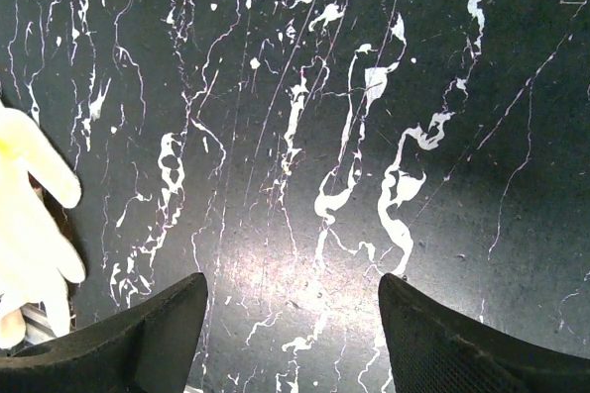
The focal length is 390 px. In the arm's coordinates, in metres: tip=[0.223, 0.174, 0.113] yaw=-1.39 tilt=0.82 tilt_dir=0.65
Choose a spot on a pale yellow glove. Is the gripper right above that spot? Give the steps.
Pale yellow glove: at (28, 256)
Spot straight below the gripper: (366, 241)
Offset right in the picture ~ -0.307 m
Offset up in the picture ~ -0.036 m
Picture right, in the arm's axes = (cos(yaw), sin(yaw)) = (cos(-1.39), sin(-1.39)) = (0.180, -0.984)
Picture up, in the arm's axes = (-sin(yaw), cos(yaw)) = (0.984, 0.180)
Move = offset right * picture right + offset up * picture up = -0.307 * (0.180, -0.984) + (-0.036) * (0.984, 0.180) = (-0.091, 0.296) m
Target = tip + move = (0.223, 0.174) + (-0.091, 0.296) = (0.132, 0.470) m
Length of the move = sqrt((-0.091)**2 + 0.296**2) = 0.310 m
Lined up (within 0.02 m)? 0.310 >= 0.02, so no
